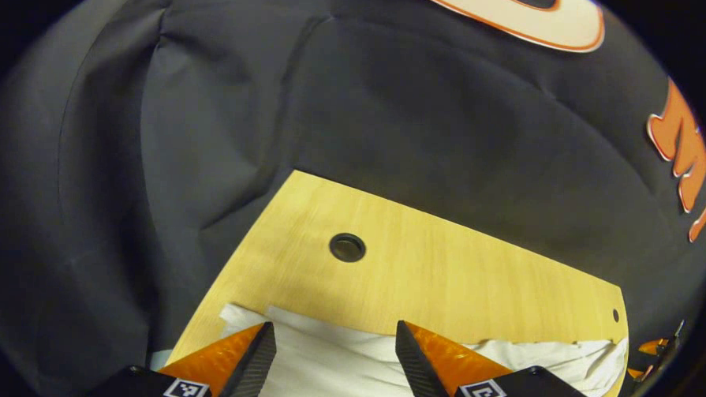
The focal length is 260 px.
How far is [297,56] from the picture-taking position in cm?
28.2

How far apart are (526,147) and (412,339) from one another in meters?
0.337

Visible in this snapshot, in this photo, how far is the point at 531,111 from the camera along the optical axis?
25.5 centimetres

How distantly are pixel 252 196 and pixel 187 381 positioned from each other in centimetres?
39.6

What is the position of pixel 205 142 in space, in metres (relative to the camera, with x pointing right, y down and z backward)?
(-0.216, -0.100, -0.321)

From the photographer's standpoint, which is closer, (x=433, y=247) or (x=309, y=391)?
(x=309, y=391)

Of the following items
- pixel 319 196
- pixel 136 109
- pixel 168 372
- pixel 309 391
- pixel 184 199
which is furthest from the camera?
pixel 319 196

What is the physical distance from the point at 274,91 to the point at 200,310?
1.128 ft

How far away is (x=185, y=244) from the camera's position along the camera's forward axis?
0.374 metres

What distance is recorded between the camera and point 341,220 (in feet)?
1.374

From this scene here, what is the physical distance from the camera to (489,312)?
1.088 ft

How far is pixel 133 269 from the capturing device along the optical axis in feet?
1.208

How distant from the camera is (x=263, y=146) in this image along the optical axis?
15.14 inches

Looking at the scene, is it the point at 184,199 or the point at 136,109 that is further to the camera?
the point at 184,199

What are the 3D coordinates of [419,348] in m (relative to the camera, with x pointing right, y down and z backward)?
(0.034, 0.082, -0.100)

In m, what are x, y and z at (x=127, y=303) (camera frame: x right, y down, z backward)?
(-0.525, 0.262, -0.359)

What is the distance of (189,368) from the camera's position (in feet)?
0.213

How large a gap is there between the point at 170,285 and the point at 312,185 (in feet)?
1.503

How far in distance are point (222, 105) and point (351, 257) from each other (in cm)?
31.8

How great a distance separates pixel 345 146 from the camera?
396 mm

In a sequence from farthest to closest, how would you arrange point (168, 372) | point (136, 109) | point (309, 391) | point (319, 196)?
point (319, 196) > point (136, 109) > point (309, 391) > point (168, 372)

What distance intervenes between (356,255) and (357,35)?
34.2cm

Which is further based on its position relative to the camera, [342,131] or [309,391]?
[342,131]
